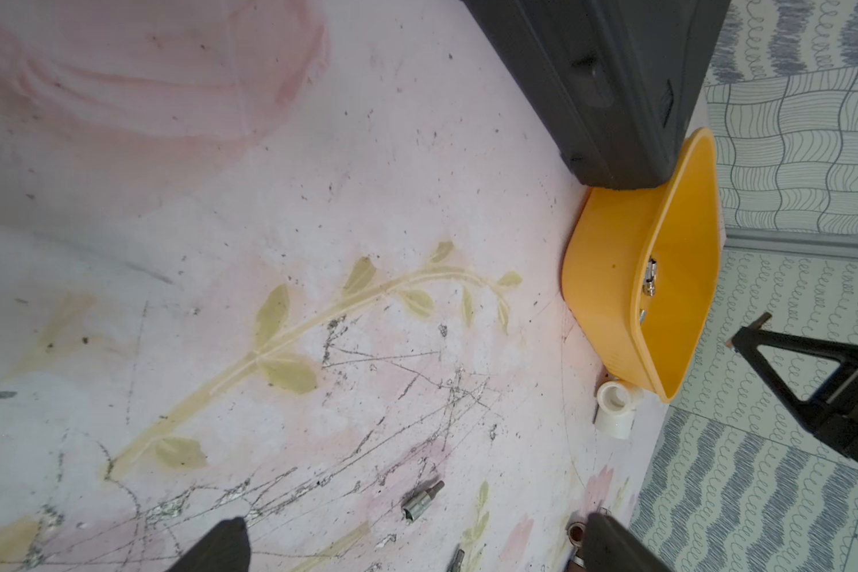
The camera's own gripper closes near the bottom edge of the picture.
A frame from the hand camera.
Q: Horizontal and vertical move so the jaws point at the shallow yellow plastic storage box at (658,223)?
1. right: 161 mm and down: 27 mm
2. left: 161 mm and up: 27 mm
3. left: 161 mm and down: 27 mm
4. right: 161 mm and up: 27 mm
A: 4
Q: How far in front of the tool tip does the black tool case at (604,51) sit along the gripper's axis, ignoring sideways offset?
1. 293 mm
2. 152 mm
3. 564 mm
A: 2
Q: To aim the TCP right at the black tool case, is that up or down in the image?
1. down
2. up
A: 2
